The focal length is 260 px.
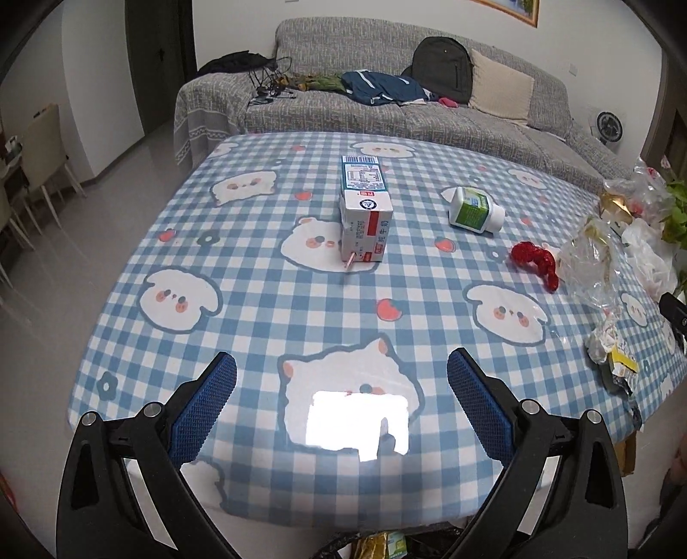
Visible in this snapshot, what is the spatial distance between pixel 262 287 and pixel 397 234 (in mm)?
160

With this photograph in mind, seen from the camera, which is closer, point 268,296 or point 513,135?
point 268,296

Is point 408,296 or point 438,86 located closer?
point 408,296

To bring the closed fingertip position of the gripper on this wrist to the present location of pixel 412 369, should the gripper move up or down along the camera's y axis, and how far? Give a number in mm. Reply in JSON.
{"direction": "down", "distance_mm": 34}

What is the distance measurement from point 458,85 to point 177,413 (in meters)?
1.58

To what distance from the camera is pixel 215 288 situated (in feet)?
0.78

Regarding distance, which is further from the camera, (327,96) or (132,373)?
(327,96)

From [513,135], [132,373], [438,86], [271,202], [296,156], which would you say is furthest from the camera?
[438,86]

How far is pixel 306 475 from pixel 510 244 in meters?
0.34

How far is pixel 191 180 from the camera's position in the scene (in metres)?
0.37

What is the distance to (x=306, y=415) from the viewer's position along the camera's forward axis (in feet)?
0.56

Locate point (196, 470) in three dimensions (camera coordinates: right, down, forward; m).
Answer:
(-0.106, 0.137, 0.135)

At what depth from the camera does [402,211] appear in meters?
0.32

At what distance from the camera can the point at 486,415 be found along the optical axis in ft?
0.23

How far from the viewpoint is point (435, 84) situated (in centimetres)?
100.8

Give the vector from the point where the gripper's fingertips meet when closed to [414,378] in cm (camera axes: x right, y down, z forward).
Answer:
(5.7, 4.0, 6.1)

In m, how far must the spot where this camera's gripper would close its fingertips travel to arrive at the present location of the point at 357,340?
0.08

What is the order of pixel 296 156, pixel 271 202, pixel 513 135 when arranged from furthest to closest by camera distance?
1. pixel 513 135
2. pixel 296 156
3. pixel 271 202

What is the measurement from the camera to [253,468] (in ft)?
0.47

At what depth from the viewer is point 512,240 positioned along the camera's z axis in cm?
30.5

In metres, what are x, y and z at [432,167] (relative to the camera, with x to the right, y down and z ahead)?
(0.160, -0.202, 0.416)

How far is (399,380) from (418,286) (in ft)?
0.32

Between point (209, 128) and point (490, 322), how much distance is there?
109.8 centimetres

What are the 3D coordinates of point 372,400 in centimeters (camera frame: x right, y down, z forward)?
(2.3, 8.7, 18.1)

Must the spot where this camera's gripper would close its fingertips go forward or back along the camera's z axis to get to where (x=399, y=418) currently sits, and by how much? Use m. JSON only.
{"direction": "forward", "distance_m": 0.041}

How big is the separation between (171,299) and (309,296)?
0.14 meters

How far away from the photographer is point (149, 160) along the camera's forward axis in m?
1.61
